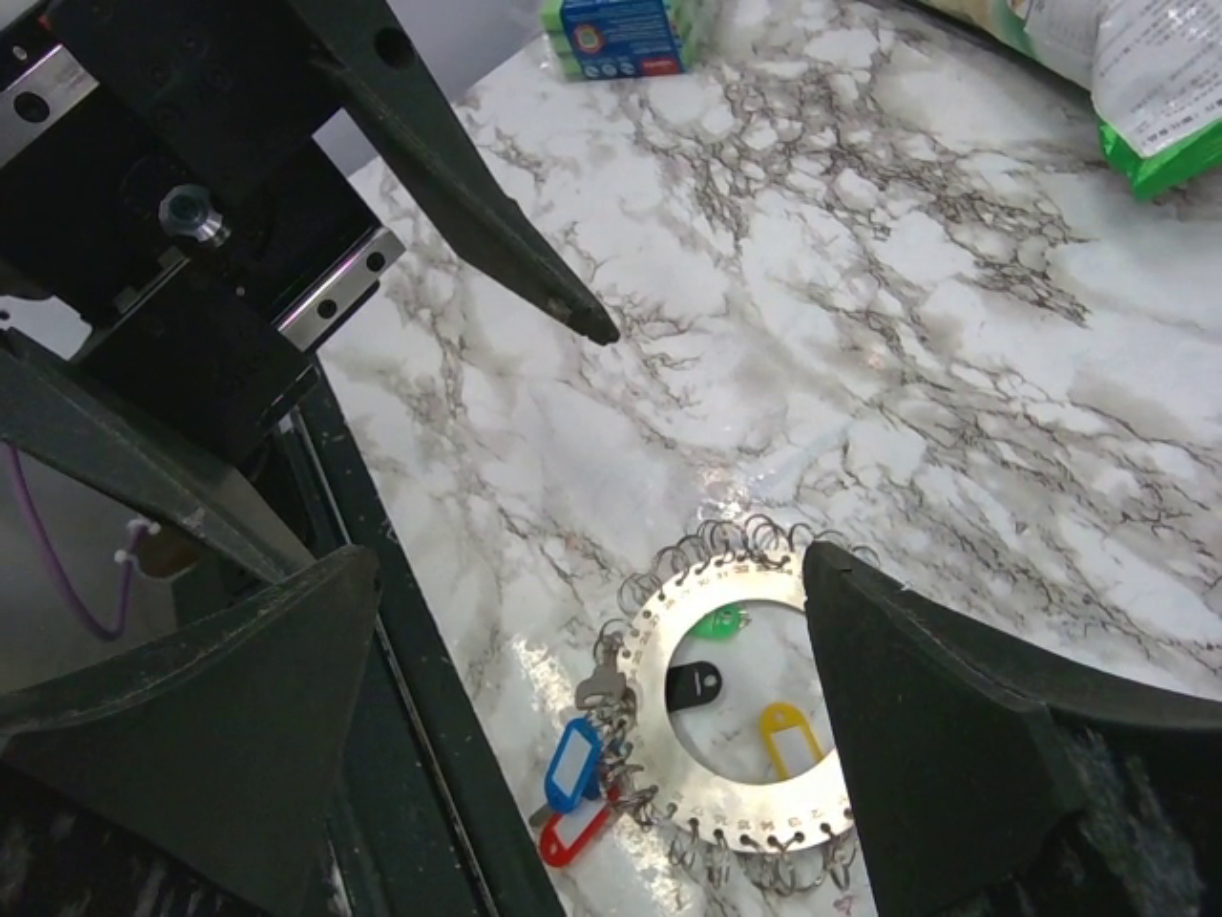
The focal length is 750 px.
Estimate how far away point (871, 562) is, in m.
0.364
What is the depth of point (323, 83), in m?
0.184
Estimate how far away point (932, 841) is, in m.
0.089
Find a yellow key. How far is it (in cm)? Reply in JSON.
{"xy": [787, 734], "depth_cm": 33.8}
